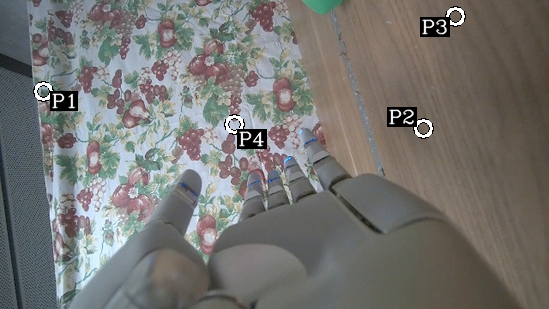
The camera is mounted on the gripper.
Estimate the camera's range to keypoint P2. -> 17.4 centimeters
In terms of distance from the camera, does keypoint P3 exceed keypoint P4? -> no
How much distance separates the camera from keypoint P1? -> 62.7 centimeters
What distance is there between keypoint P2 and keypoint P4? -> 45.8 centimeters
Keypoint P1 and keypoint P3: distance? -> 100.2 centimeters
